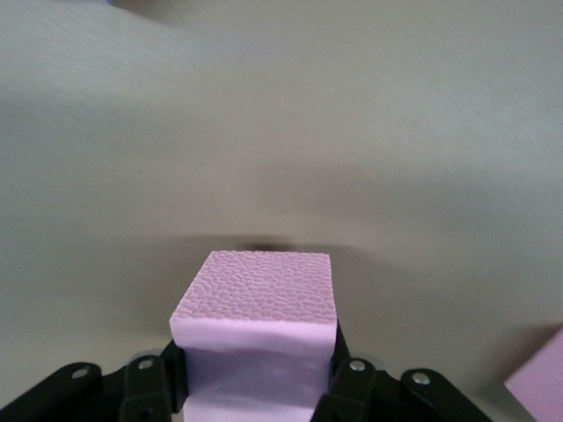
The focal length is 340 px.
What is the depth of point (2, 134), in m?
0.185
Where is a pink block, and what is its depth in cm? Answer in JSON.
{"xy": [252, 323], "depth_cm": 11.5}
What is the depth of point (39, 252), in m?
0.202
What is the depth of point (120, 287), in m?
0.210
